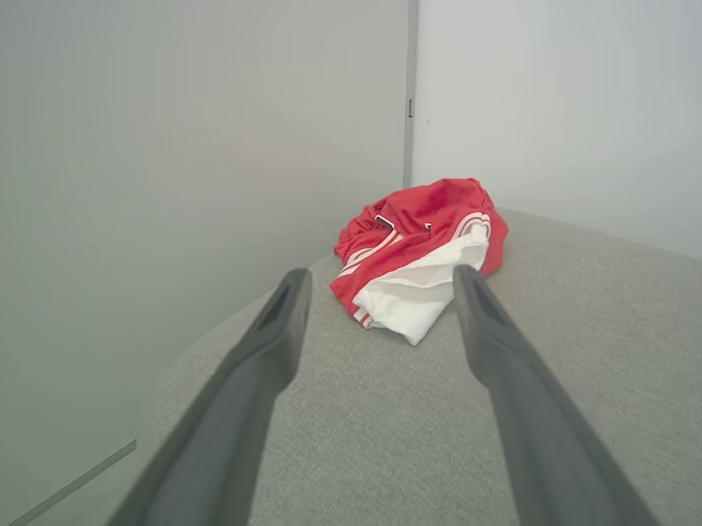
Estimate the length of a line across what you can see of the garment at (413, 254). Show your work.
Physical size ≈ 17.4 cm
Endpoints: (349, 314), (483, 189)
Size in pixels = sqrt((483 - 349)^2 + (314 - 189)^2) = 183 px
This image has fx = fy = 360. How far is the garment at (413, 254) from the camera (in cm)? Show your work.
Distance = focal length * physical size / size in pixels = 360 * 17.4 / 183 = 34.2 cm
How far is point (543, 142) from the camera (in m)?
0.66
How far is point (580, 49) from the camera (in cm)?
56.5
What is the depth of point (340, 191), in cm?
67.6
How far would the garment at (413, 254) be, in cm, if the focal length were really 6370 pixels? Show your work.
Distance = focal length * physical size / size in pixels = 6370 * 17.4 / 183 = 605.7 cm
